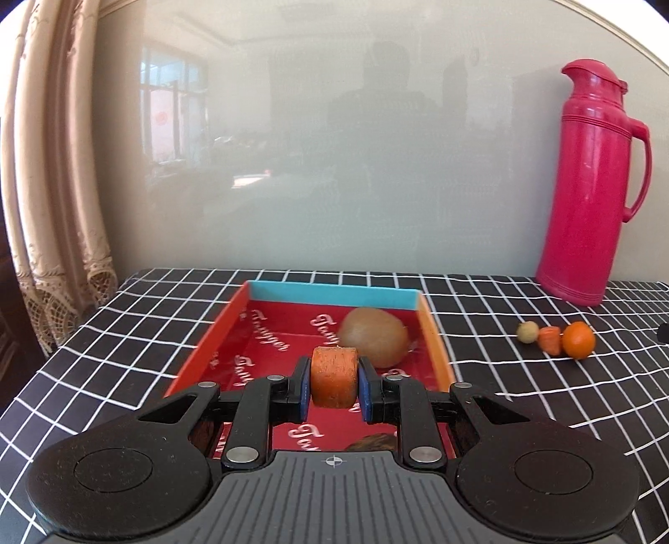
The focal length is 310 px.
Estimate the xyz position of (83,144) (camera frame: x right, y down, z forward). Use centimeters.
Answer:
(-42.6, -24.6, 35.9)

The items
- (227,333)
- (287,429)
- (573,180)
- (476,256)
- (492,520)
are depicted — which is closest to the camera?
(492,520)

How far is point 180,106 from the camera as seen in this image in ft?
1.327

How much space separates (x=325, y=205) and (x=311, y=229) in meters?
0.045

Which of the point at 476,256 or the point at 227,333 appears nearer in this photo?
the point at 227,333

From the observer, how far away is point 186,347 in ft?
0.963

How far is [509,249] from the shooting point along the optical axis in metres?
0.479

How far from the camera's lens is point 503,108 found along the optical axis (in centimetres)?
38.0

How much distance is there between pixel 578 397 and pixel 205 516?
32.3cm

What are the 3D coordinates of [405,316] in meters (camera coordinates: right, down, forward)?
(0.069, 0.027, 0.294)

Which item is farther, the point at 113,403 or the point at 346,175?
the point at 346,175

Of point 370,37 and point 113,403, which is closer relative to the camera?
point 113,403

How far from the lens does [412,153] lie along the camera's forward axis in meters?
0.429

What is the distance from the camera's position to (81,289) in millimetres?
452

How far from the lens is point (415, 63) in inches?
14.38

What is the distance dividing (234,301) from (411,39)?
444 mm

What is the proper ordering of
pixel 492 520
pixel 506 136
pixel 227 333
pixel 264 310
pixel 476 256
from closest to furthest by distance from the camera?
pixel 492 520 → pixel 227 333 → pixel 264 310 → pixel 506 136 → pixel 476 256

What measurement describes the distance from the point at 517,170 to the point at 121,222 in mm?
717

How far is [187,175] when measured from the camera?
45.7 cm

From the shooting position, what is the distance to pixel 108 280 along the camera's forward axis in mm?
474

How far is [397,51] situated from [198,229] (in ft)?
1.423

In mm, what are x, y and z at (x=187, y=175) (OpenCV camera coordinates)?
(-246, -189, 457)

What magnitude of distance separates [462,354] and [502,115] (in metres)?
0.378
